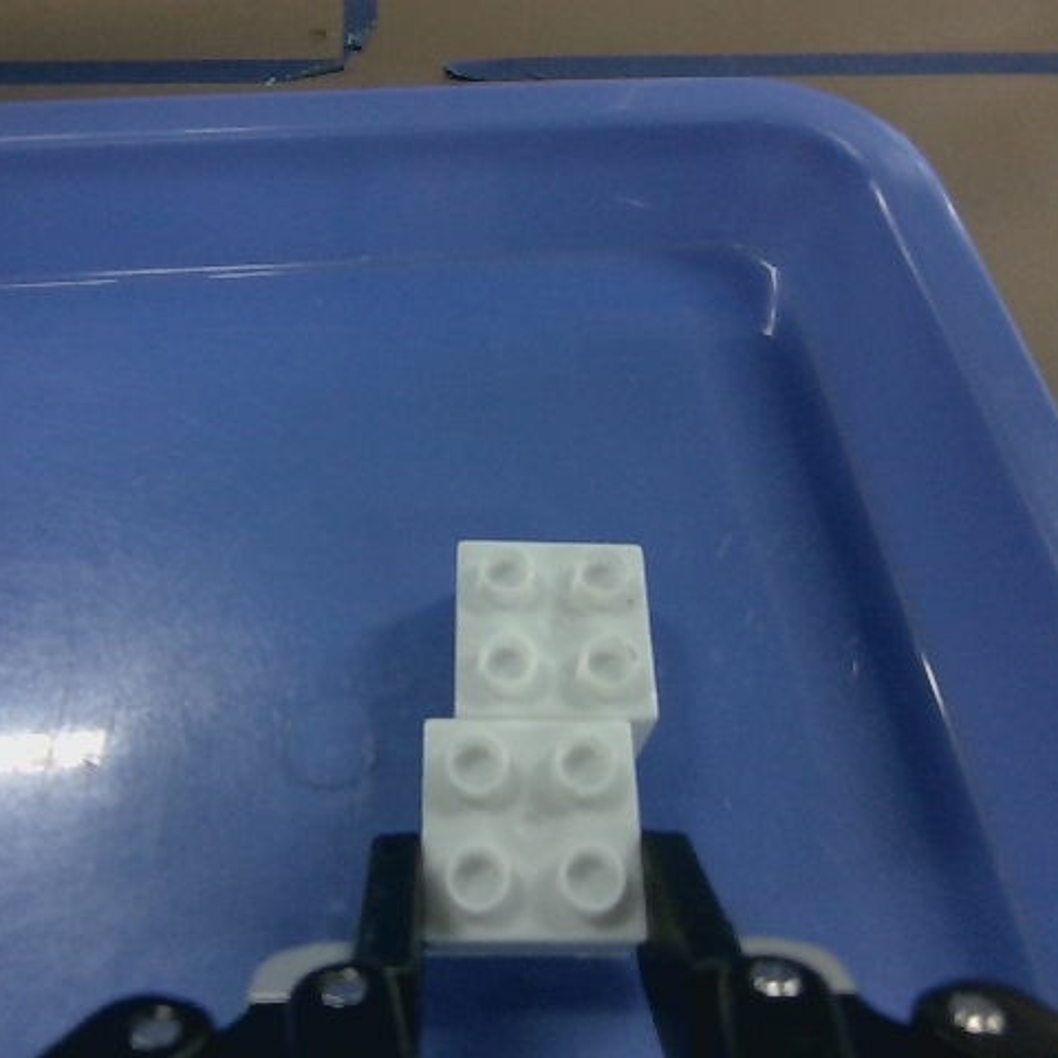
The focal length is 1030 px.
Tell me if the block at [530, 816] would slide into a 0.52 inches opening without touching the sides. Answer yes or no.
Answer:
no
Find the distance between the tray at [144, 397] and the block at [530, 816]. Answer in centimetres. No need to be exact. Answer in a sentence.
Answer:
In the real scene, the tray at [144, 397] and the block at [530, 816] are separated by 12 centimetres, point to point.
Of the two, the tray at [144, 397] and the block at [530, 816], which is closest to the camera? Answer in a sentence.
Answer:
Out of the tray at [144, 397] and the block at [530, 816], closest to the camera is the block.
